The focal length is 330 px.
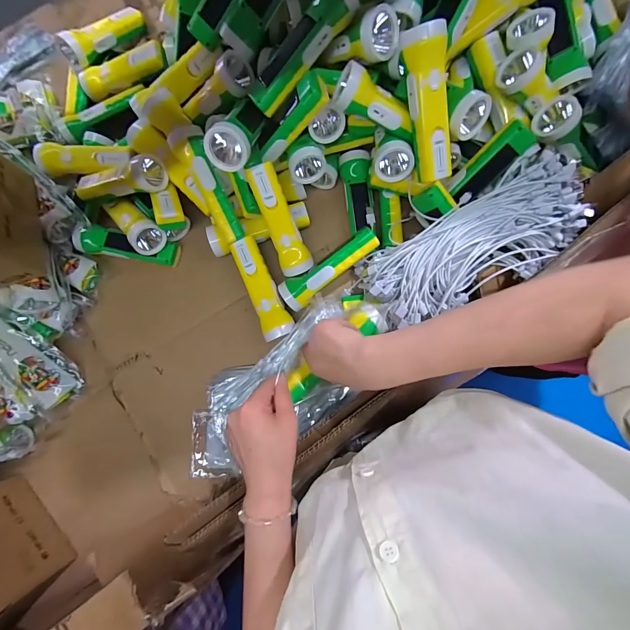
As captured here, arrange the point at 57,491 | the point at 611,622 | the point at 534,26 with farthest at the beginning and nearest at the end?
the point at 57,491 → the point at 534,26 → the point at 611,622

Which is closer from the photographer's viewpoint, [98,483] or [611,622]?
[611,622]

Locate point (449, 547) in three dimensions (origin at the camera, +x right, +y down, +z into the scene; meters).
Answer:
(0.074, 0.127, 0.181)

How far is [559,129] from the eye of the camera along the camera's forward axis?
43.6cm

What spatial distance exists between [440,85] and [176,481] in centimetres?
67.4

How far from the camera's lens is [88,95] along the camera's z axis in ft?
1.89

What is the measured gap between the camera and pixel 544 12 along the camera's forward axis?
415mm

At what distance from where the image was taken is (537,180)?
1.356ft

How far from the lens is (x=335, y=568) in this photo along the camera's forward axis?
0.22m

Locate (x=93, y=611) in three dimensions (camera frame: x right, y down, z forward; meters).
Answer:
(-0.230, 0.308, 0.343)

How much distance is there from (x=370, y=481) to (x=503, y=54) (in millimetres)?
555

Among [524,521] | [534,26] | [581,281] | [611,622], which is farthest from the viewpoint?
[534,26]

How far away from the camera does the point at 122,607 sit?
341mm

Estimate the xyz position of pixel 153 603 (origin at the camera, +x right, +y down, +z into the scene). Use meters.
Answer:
(-0.170, 0.305, 0.349)

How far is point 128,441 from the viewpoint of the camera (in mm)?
646

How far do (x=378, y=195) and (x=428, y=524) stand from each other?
0.46 metres

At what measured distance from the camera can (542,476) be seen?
0.19m

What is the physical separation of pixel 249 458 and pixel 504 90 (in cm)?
55.4

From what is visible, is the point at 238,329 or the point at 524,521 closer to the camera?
the point at 524,521

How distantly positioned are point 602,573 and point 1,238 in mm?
634

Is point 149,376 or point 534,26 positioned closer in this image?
point 534,26

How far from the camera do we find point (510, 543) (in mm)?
166

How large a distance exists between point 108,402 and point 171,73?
1.818 ft
